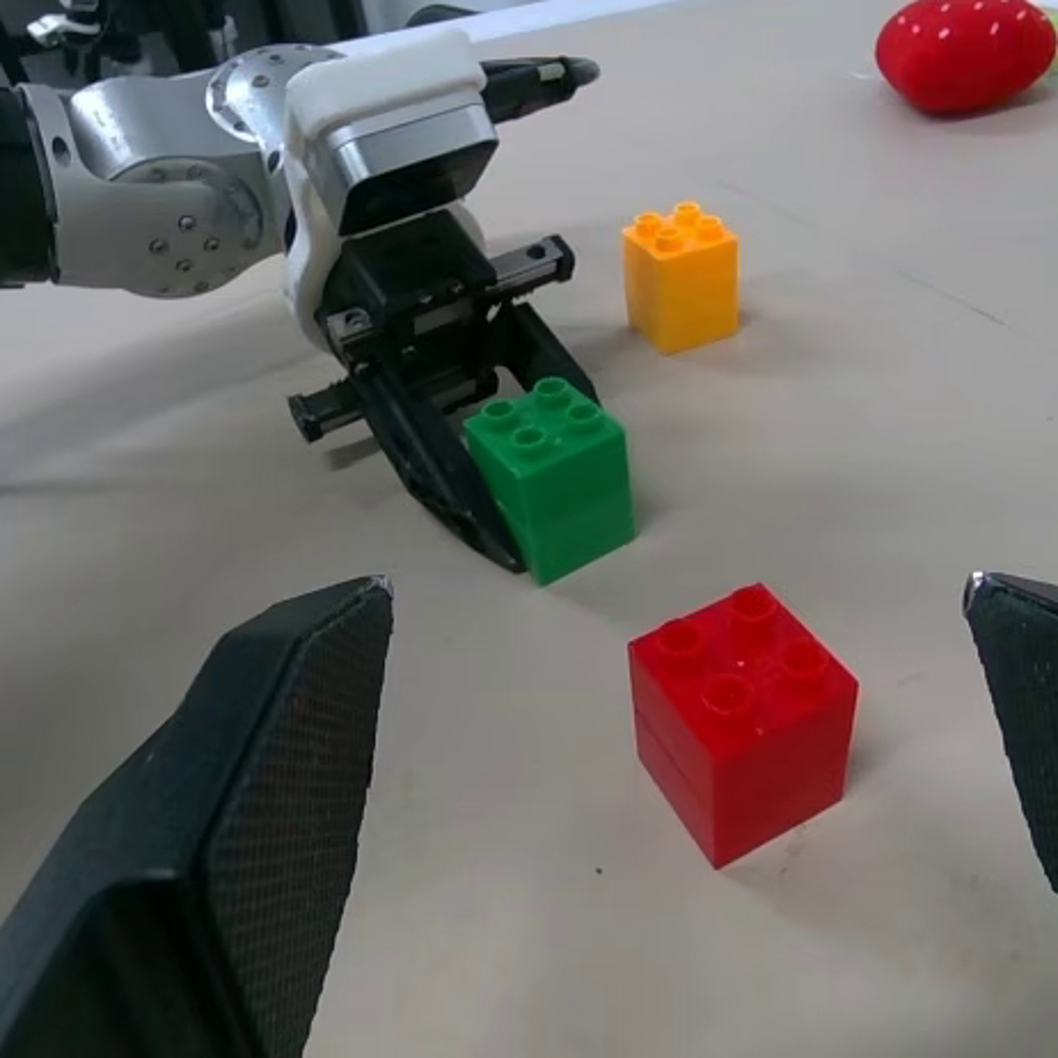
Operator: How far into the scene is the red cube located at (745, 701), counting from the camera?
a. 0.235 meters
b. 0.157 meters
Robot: b
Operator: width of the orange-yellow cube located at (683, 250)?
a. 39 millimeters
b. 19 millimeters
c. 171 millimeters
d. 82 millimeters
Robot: a
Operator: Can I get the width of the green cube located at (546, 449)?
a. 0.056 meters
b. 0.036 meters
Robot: b
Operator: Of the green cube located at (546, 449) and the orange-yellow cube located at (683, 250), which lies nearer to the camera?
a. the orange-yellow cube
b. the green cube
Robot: b
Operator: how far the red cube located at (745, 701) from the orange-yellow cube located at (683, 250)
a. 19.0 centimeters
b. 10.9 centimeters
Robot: a
